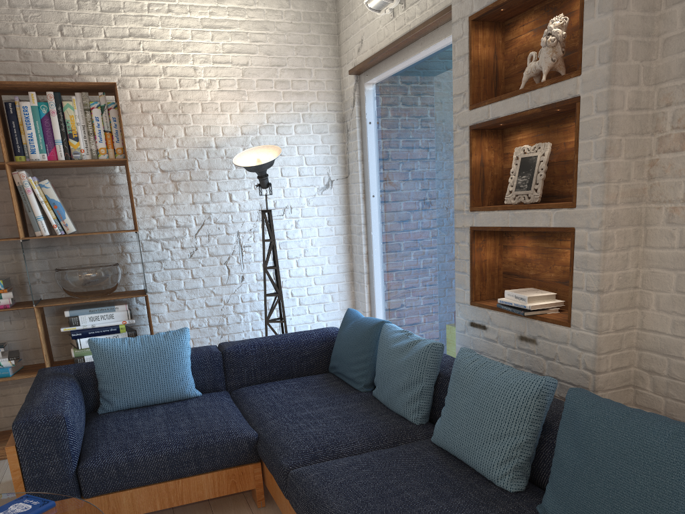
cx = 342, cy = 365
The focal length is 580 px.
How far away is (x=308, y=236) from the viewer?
4.46 m

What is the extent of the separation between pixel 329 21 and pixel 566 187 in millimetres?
2705

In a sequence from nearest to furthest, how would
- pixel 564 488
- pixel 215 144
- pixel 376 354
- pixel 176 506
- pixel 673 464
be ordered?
pixel 673 464
pixel 564 488
pixel 176 506
pixel 376 354
pixel 215 144

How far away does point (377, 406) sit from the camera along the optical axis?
2904 mm

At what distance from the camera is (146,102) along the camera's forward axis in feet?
12.7

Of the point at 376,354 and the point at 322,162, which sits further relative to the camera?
the point at 322,162

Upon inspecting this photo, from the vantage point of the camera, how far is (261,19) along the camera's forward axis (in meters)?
4.01

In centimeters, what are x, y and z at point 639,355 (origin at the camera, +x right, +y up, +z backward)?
(109, 4, -215)

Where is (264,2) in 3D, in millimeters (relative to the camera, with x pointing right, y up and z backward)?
(-534, 2487, -3993)

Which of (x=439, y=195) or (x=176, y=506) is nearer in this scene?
(x=176, y=506)

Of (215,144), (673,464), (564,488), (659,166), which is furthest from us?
(215,144)

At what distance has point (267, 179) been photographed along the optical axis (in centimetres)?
389

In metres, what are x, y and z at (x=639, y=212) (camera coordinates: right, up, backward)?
(1.04, 0.53, -2.04)

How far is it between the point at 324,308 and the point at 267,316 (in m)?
0.64

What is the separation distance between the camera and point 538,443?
2008mm

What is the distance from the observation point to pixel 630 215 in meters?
2.02

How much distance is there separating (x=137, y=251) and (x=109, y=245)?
0.60 feet

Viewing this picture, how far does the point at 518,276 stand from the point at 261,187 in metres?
1.96

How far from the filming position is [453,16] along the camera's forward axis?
261 centimetres

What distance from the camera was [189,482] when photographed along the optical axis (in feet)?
8.79

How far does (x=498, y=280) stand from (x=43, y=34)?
3.15 meters

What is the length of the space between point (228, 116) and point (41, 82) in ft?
3.93
